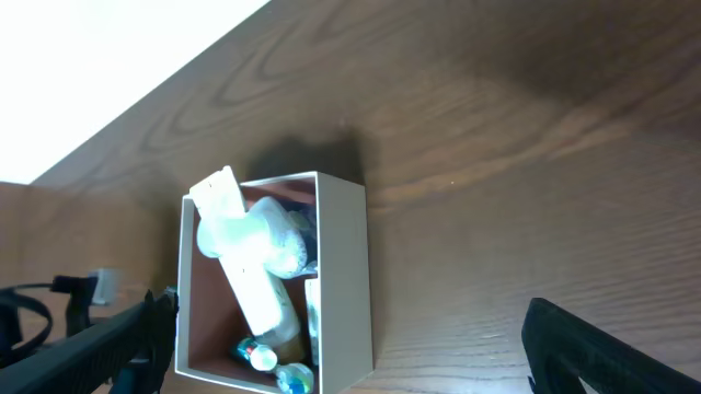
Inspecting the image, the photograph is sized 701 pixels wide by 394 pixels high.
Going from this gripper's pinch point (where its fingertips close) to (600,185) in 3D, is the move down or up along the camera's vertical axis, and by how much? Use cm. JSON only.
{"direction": "up", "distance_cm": 4.3}

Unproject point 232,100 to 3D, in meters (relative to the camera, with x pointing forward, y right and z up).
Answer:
(0.518, -0.167, 0.139)

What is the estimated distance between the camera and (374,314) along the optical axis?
0.361 metres

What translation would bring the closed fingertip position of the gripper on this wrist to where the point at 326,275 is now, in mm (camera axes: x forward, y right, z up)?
(205, -17, -32)

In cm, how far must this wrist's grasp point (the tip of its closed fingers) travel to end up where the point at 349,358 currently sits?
24.7

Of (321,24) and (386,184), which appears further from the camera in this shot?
(321,24)

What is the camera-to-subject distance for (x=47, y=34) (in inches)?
20.24

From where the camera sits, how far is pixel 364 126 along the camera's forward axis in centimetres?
39.6

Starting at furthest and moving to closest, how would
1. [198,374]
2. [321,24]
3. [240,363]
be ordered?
[321,24]
[240,363]
[198,374]

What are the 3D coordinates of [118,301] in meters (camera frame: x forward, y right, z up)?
(0.603, -0.391, -0.182)

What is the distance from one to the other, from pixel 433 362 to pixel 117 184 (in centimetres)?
62.8

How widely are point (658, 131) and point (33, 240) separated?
1.133 metres

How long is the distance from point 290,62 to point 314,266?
0.936 ft

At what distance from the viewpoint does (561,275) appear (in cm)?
28.3

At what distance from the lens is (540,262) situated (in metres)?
0.292

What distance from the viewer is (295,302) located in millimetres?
394

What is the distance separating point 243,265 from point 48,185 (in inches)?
30.10

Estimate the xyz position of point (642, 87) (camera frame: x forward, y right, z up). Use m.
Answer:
(0.270, 0.227, 0.084)

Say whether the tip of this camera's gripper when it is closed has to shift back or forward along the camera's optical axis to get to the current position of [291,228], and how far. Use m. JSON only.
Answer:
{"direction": "forward", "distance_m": 0.210}

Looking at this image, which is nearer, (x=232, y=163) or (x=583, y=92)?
(x=583, y=92)

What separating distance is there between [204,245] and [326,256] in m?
0.148

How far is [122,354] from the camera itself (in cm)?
7.4

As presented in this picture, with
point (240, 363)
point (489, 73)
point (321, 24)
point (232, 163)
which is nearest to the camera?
point (489, 73)

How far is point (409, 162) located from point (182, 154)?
0.384 metres

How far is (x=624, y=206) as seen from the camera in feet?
0.876

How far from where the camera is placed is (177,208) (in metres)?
0.550

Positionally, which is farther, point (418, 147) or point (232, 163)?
point (232, 163)
